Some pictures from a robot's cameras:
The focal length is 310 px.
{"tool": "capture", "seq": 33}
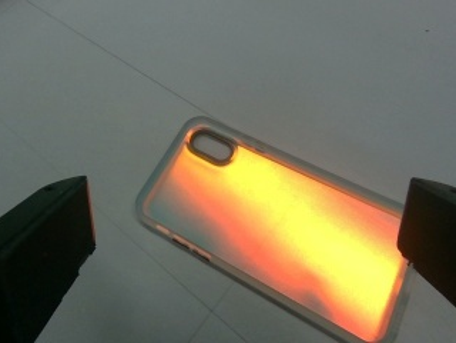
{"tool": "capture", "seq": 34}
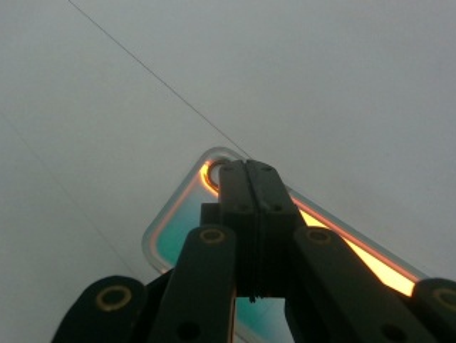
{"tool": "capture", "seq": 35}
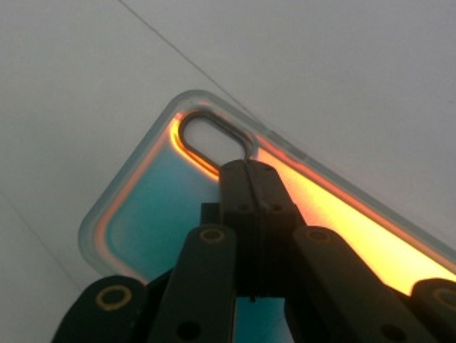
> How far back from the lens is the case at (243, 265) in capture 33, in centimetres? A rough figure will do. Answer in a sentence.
The distance from the camera to the case at (243, 265) in capture 33 is 17 cm.
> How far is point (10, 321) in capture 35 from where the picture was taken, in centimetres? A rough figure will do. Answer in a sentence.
Point (10, 321) in capture 35 appears at a camera distance of 11 cm.
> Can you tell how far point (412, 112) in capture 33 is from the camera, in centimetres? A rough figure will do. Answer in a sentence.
Point (412, 112) in capture 33 is at a depth of 20 cm.
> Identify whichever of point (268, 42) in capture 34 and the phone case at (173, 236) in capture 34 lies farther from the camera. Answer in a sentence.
Seen from the camera, of point (268, 42) in capture 34 and the phone case at (173, 236) in capture 34 the further one is point (268, 42) in capture 34.
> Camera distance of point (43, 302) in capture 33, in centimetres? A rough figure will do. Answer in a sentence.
The image puts point (43, 302) in capture 33 at a depth of 7 cm.
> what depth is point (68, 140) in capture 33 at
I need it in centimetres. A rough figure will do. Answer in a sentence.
The depth at point (68, 140) in capture 33 is 21 cm.
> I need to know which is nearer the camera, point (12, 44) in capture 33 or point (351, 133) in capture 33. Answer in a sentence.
Point (12, 44) in capture 33 and point (351, 133) in capture 33 differ in depth, and the closer of them is point (351, 133) in capture 33.
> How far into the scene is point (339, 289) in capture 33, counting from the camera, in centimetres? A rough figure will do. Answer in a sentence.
The image puts point (339, 289) in capture 33 at a depth of 16 cm.
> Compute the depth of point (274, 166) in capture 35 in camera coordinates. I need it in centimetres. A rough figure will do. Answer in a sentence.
The depth at point (274, 166) in capture 35 is 12 cm.
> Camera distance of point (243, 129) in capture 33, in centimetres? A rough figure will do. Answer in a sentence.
The distance between the lens and point (243, 129) in capture 33 is 20 cm.
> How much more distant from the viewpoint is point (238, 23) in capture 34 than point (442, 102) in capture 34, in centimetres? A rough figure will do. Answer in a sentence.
Seen from the camera, point (238, 23) in capture 34 lies further off than point (442, 102) in capture 34 by about 3 cm.
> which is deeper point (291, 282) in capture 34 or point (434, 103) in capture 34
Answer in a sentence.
Seen from the camera, of point (291, 282) in capture 34 and point (434, 103) in capture 34 the further one is point (434, 103) in capture 34.
